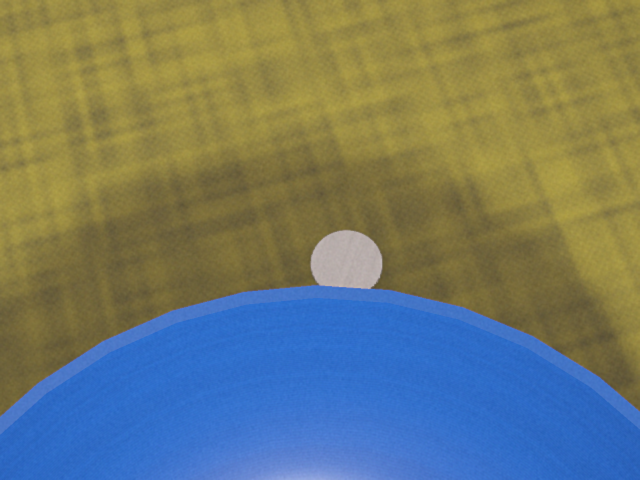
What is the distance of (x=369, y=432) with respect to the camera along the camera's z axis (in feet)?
0.845

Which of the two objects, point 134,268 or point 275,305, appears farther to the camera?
point 134,268

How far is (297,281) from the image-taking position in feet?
0.979

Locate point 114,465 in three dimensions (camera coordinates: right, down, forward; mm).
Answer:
(-49, 53, 246)

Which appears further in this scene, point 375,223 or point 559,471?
point 375,223

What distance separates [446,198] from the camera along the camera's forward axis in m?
0.309

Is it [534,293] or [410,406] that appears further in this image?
[534,293]

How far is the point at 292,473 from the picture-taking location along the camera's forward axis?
0.262 meters

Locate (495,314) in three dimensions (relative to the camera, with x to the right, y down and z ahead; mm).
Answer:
(50, 21, 294)

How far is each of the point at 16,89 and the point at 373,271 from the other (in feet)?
0.417

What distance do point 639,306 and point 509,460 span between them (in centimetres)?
7.3

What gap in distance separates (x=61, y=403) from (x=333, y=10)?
0.167 meters

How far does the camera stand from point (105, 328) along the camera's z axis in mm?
293

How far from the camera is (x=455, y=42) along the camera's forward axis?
332 mm

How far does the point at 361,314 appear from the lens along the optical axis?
23.4 cm

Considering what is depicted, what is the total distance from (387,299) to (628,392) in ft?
0.305

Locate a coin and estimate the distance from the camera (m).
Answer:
[346,261], 0.299 m

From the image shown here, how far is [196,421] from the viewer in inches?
9.89
